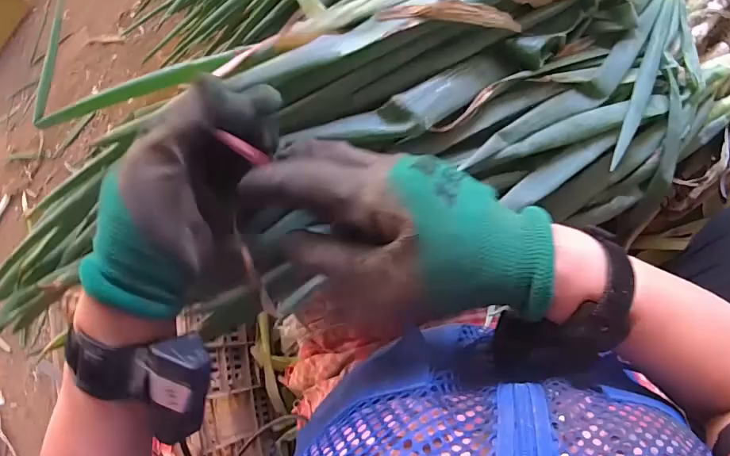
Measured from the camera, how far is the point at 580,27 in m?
0.446

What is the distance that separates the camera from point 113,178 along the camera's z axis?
9.66 inches

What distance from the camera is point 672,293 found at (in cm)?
23.7

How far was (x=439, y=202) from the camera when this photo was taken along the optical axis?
237mm

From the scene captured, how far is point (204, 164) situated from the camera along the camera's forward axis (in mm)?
311

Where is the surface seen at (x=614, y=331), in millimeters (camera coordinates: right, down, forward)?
(135, 54, 236)

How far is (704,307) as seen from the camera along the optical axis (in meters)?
0.231

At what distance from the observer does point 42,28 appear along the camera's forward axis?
1.308m

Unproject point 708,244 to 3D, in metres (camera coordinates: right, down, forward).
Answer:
(0.371, 0.007, 0.436)

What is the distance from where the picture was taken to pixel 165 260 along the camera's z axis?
255mm

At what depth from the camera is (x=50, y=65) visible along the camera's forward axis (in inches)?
13.87

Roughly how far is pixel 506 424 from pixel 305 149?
18.9cm

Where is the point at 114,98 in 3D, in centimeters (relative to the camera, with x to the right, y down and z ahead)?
(-17.9, -9.6, 30.7)

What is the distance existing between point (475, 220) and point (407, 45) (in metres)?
0.177

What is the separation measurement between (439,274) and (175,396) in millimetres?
161
